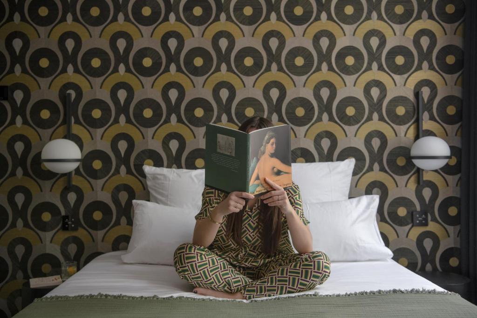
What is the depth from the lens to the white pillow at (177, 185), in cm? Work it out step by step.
Opposite edges: (147, 186), (204, 186)
Physical size across the view ≈ 35.2 cm
Apparent size = 204 - 147 = 57 px
Focal length ≈ 450 px
Depth = focal length · physical size / apparent size = 450 · 35.2 / 57 = 277.9 cm
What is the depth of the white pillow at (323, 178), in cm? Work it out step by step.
Opposite edges: (292, 179), (352, 174)
Physical size across the view ≈ 36.8 cm
Apparent size = √((352 - 292)² + (179 - 174)²) = 60 px
Depth = focal length · physical size / apparent size = 450 · 36.8 / 60 = 276.0 cm
